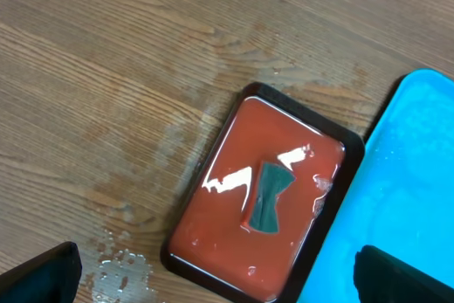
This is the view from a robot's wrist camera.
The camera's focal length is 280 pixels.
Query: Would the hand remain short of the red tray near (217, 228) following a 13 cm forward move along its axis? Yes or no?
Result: Yes.
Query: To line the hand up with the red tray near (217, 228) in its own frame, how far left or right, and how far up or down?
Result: Left by 0.1 cm and down by 18.6 cm.
